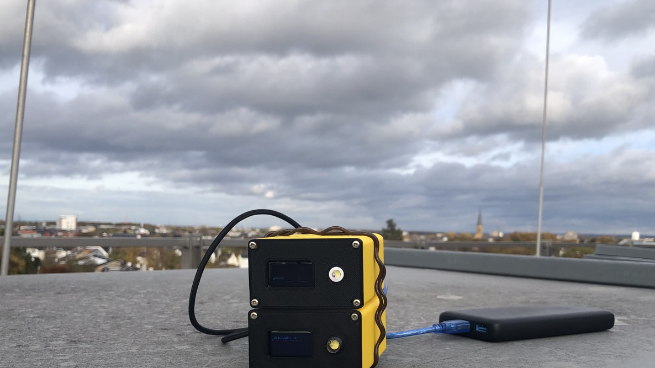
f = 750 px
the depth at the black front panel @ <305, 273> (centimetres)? 48.1 cm
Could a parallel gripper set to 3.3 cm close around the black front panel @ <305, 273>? no
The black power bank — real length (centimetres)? 15.3 cm
